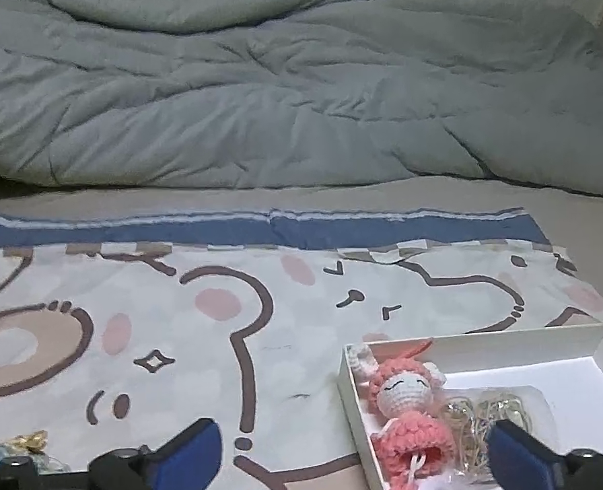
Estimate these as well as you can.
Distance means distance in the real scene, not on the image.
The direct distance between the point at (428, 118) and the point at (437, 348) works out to 47.6 centimetres.
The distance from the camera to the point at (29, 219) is 57.5 centimetres.
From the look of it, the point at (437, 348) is 44.1 centimetres from the camera.
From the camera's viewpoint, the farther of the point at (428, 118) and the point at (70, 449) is the point at (428, 118).
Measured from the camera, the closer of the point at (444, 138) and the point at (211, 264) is the point at (211, 264).
